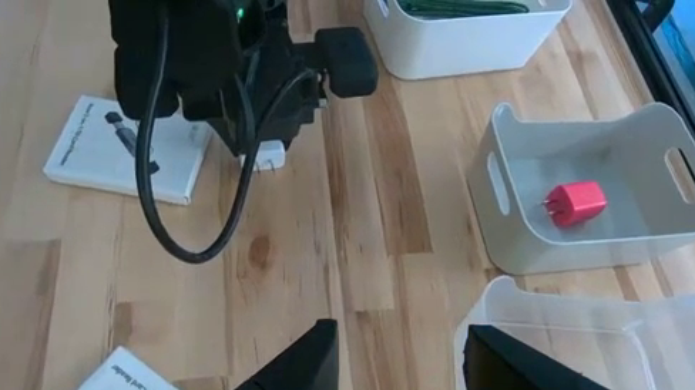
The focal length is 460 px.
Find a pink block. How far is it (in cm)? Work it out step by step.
Position in the image: (576, 204)
Endpoints: (569, 184), (582, 222)
Size in the image = √((582 − 569)² + (222 − 184)²) = 40 px
Actual size ≈ 3.9 cm
Depth = focal length × actual size ÷ size in the image = 460 × 3.9 ÷ 40 = 44.9 cm
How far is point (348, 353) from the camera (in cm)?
36.8
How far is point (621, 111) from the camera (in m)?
0.54
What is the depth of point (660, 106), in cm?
43.1
